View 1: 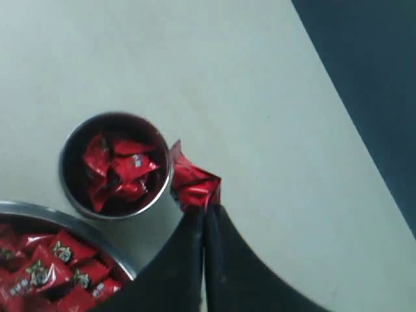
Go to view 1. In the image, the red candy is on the left.
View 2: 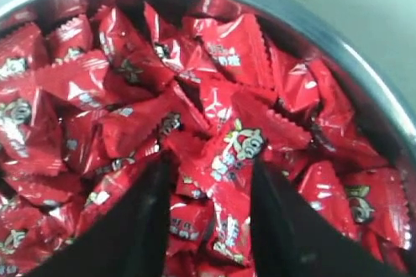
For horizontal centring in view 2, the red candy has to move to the left.
